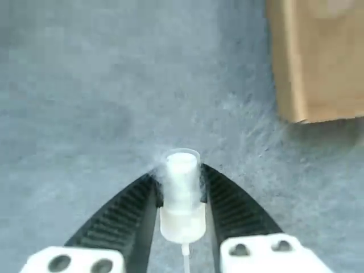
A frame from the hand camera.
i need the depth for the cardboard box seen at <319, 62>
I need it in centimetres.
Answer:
16.8 cm.
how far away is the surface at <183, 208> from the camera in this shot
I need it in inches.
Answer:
Approximately 4.8 in.
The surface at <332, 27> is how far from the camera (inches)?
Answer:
6.4 in or so.
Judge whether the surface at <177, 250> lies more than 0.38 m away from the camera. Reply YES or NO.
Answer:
NO
